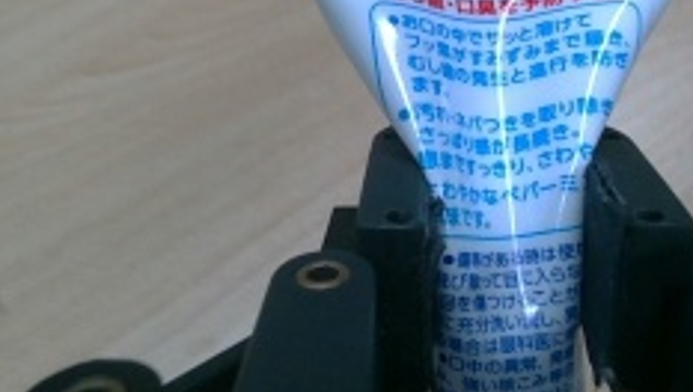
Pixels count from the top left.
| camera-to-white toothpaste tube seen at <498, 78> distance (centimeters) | 8.7 |
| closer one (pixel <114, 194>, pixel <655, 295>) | pixel <655, 295> |
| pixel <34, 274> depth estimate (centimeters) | 24.7 |
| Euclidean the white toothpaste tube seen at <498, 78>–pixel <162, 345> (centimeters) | 17.9 |
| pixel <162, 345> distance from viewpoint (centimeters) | 23.2 |
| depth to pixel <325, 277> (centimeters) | 7.8 |
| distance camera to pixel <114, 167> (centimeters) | 25.8 |
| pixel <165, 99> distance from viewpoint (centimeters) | 26.5 |
